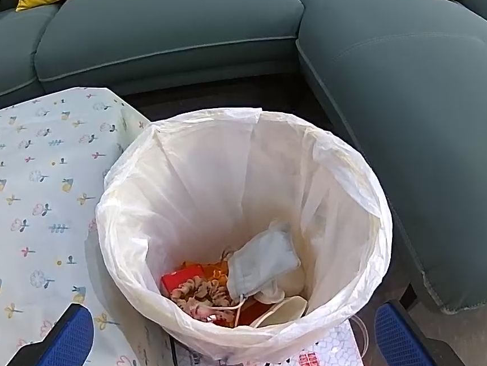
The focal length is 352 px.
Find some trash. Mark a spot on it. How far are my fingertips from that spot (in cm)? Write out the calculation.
Where the fingertips would meet: pixel (238, 306), depth ≈ 12.9 cm
Trash: pixel (238, 282), depth ≈ 40.5 cm
Ahead = object depth - fingertip depth = 40.5 - 12.9 = 27.6 cm
Right of the fingertips ≈ 0.3 cm
Down from the fingertips ≈ 4.8 cm
Total distance = √(ahead² + right² + down²) = √(27.6² + 0.3² + 4.8²) = 28.0 cm
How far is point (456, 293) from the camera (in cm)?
39.1
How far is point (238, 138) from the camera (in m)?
0.391
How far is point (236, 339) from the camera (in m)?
0.227
